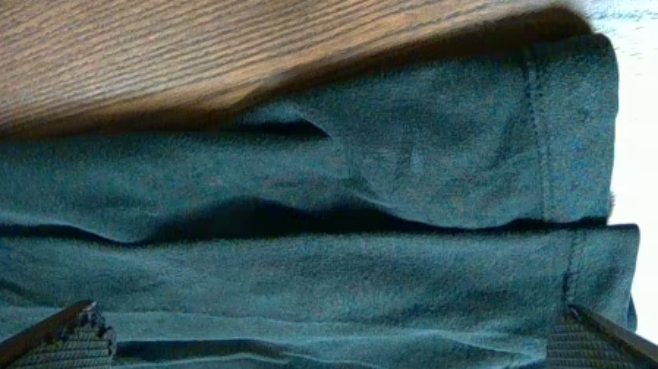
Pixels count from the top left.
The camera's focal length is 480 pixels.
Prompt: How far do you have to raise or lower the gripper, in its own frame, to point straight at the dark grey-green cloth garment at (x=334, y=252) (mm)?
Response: down: 46 mm

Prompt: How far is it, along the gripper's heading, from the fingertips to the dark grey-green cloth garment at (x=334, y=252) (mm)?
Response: 88 mm

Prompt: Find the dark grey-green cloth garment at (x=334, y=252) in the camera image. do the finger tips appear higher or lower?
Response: lower

